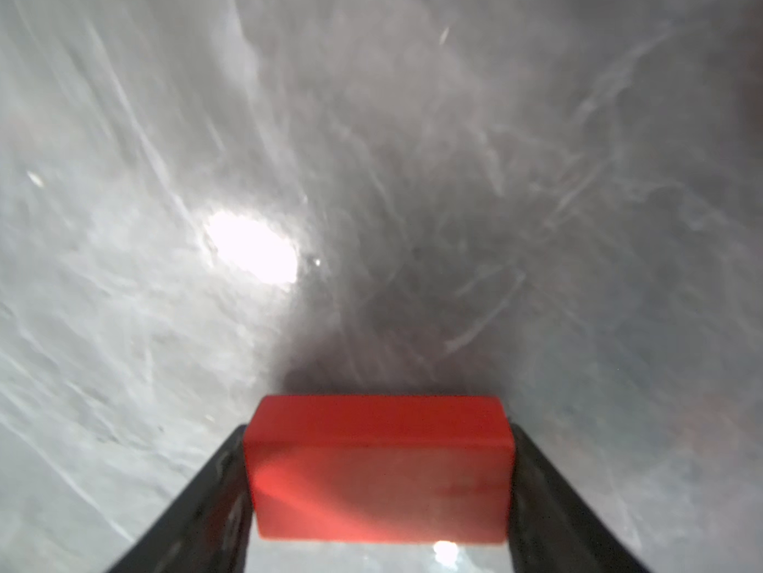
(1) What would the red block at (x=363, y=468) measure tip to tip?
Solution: 6.0 cm
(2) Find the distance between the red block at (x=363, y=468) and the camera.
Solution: 8.4 cm
